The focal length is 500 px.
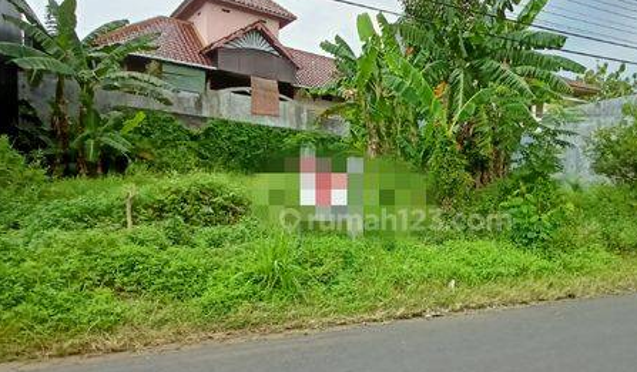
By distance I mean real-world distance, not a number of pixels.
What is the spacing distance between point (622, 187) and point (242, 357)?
10.6 m

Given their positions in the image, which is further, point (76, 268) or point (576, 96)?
point (576, 96)

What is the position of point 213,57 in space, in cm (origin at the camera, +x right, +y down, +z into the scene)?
(-452, -563, 2375)

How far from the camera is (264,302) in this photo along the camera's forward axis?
5.34 metres

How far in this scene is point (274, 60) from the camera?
952 inches

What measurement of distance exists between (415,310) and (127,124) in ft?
30.4

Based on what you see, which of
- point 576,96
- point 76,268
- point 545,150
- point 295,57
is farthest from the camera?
point 295,57

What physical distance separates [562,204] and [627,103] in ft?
17.5

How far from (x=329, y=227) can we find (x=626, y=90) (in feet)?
81.1

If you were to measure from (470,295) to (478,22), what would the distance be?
247 inches

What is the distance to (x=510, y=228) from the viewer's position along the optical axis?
326 inches

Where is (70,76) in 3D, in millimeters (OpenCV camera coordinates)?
(-5164, -2291, 11821)

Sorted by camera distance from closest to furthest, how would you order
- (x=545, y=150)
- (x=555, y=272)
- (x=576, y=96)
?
1. (x=555, y=272)
2. (x=545, y=150)
3. (x=576, y=96)

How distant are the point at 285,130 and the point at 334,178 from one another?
28.1 feet

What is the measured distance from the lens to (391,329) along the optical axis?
4.83 m

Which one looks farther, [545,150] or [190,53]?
[190,53]

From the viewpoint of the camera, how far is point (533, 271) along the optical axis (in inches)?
275

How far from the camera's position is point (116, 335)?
456cm

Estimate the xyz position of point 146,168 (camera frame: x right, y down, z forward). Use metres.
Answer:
(-4.00, -0.37, 12.75)

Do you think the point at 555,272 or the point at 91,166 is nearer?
the point at 555,272

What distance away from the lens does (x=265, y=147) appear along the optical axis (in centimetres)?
1550

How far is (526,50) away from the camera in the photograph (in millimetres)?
9797

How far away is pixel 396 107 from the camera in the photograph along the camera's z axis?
32.3ft
